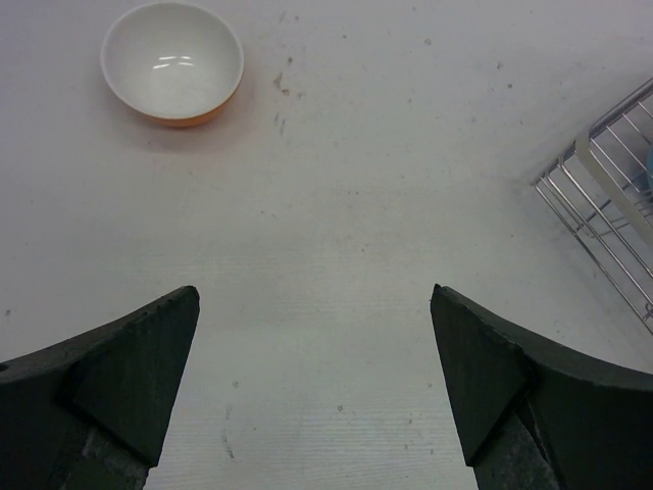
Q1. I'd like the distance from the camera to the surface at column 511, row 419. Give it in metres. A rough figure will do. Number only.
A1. 0.08

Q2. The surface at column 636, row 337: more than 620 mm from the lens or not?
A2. No.

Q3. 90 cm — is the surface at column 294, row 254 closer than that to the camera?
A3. Yes.

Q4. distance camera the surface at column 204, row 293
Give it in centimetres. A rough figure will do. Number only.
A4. 35

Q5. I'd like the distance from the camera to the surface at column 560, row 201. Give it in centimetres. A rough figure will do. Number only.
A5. 43

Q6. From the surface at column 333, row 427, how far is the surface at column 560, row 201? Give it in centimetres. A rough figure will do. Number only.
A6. 33

